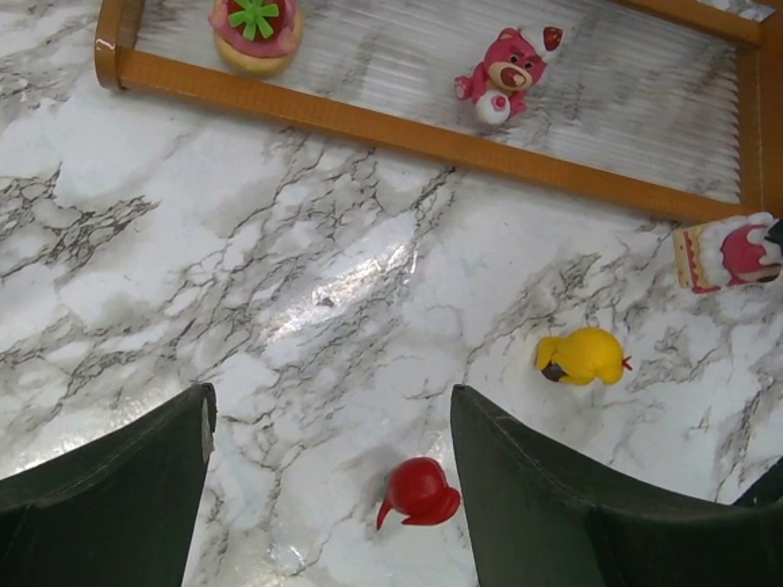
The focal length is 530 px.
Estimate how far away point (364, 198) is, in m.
0.35
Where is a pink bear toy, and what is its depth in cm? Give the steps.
Location: (517, 60)
Edge pixels: (491, 46), (531, 86)
Apparent span = sqrt((531 - 491)^2 + (86 - 46)^2) = 57 px
True span: about 3.5 cm
Depth = focal length * true span / apparent span = 530 * 3.5 / 57 = 32.5 cm
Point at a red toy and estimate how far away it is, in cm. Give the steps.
Location: (421, 494)
Edge pixels: (414, 459), (419, 525)
Apparent span = sqrt((419 - 414)^2 + (525 - 459)^2) = 66 px
True span: about 3.5 cm
Depth = focal length * true span / apparent span = 530 * 3.5 / 66 = 28.1 cm
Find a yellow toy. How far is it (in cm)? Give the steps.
Location: (588, 355)
Edge pixels: (537, 356), (624, 356)
Apparent span = 624 - 537 = 87 px
True span: about 5.4 cm
Depth = focal length * true span / apparent span = 530 * 5.4 / 87 = 32.9 cm
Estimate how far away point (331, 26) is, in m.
0.36
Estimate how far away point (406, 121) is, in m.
0.34
